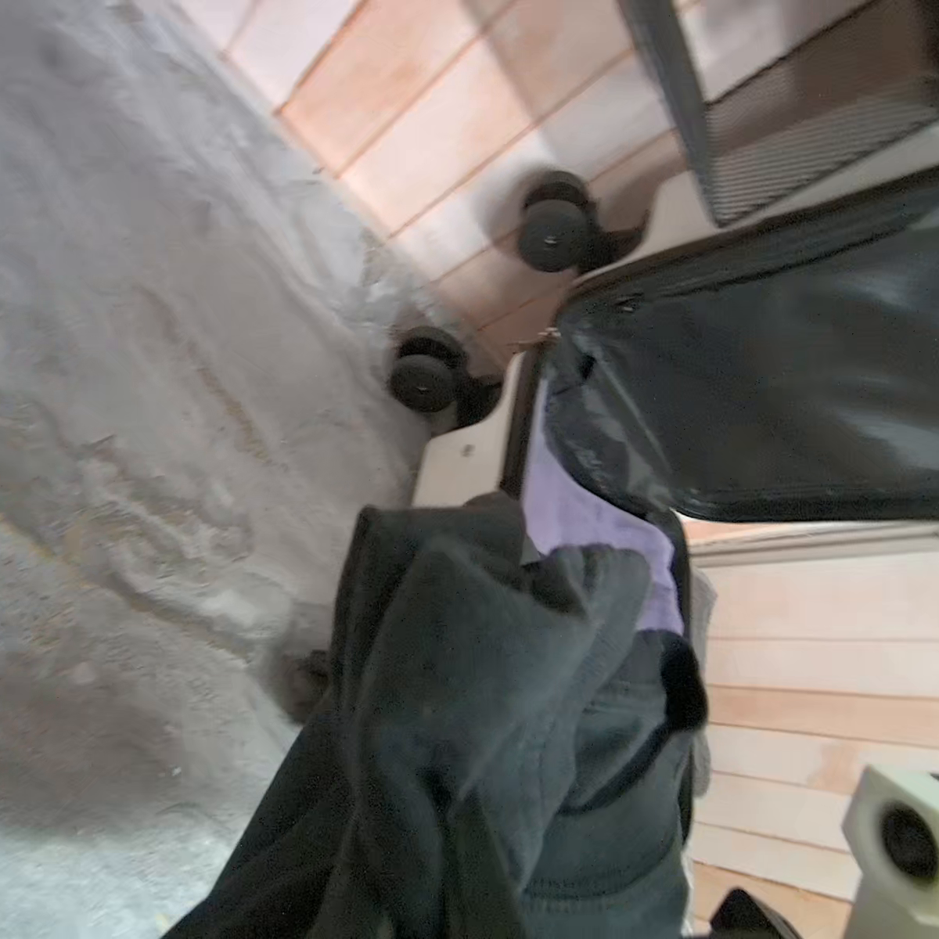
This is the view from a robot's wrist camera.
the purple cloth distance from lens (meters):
0.520
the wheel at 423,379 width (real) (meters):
0.057
